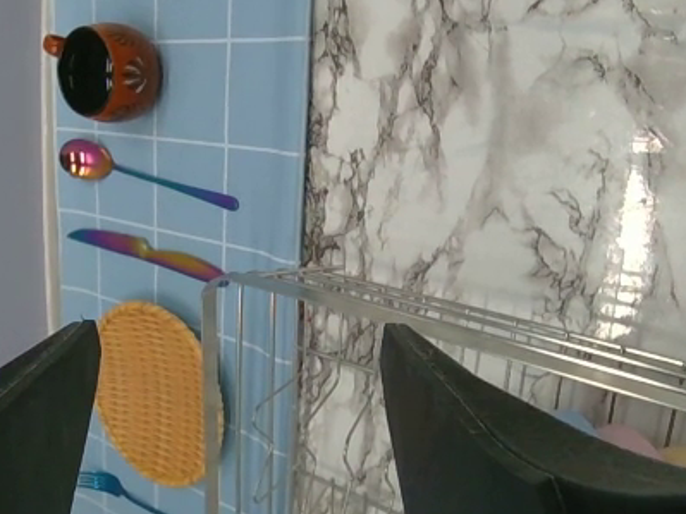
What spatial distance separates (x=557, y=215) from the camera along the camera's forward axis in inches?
16.52

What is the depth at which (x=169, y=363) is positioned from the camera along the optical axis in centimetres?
60.5

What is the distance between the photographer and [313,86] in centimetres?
49.1

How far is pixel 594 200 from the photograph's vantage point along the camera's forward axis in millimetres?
408

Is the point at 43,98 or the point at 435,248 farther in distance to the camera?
the point at 43,98

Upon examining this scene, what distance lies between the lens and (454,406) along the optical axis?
9.7 centimetres

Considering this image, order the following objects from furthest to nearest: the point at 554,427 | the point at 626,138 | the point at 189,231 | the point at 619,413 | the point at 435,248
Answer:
the point at 189,231 → the point at 435,248 → the point at 619,413 → the point at 626,138 → the point at 554,427

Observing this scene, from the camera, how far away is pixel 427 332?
36.3cm

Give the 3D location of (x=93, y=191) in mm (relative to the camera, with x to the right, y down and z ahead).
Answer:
(-245, -64, 638)

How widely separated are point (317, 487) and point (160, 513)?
0.211 metres

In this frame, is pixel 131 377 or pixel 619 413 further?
pixel 131 377

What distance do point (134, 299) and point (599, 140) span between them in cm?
43.1

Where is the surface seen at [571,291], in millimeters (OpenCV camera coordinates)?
(137, 21, 424)

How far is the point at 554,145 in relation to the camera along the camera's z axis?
0.414 meters

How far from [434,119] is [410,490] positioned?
1.157 feet

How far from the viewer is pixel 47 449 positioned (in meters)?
0.110

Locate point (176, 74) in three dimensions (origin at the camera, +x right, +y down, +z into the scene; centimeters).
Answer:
(-14.1, -15.4, 55.6)

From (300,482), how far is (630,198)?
13.37 inches

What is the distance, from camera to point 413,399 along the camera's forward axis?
0.122m

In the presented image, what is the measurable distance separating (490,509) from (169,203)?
1.768 ft

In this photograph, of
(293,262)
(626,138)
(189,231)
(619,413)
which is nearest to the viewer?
(626,138)

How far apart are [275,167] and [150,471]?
0.328m

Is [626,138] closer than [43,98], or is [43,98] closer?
[626,138]
